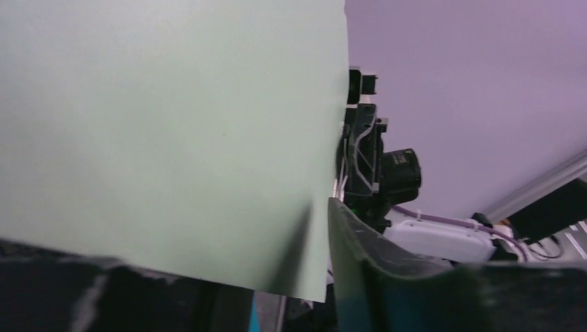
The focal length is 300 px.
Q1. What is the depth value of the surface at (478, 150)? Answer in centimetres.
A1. It's 73.7 cm away.

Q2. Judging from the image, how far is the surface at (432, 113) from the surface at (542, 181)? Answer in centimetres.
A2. ~34.8 cm

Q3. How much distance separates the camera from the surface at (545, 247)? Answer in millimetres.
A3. Roughly 881 mm.

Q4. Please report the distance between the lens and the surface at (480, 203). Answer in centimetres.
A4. The camera is 80.3 cm from the surface at (480, 203).

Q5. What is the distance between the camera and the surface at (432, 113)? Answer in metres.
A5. Approximately 0.707 m.

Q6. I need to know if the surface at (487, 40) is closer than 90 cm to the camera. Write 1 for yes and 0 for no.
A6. 1

